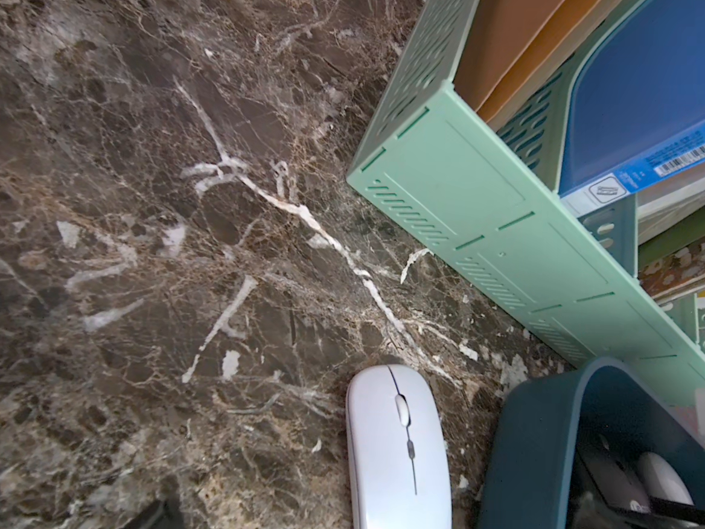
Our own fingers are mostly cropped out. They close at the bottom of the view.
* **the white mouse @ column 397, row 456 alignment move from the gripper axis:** Right by 0.5 in and down by 2.8 in
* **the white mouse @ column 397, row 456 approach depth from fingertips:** 3.2 in
